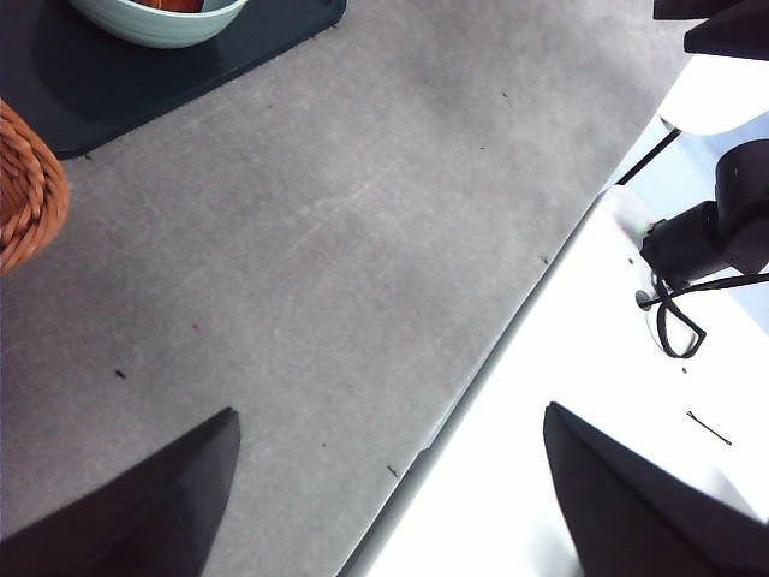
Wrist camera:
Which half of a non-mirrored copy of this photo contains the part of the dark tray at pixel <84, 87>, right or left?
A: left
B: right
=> A
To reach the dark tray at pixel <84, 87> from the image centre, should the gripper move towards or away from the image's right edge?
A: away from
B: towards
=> A
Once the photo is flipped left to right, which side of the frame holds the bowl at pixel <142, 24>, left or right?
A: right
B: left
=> A
